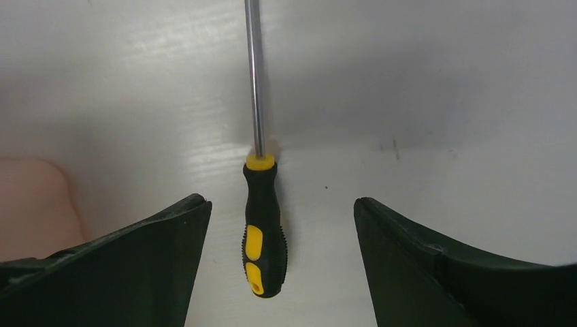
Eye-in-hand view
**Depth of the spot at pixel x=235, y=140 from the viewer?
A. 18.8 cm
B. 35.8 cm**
A.

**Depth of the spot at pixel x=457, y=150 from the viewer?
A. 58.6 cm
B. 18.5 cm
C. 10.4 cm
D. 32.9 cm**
B.

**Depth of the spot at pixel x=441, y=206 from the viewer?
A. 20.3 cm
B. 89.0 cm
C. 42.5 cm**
A.

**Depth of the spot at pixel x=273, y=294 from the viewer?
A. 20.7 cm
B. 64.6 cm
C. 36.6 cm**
A.

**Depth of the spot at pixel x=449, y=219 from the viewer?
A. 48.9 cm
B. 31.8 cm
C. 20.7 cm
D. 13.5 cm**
C.

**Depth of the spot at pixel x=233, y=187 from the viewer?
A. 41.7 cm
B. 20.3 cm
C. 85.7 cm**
B.

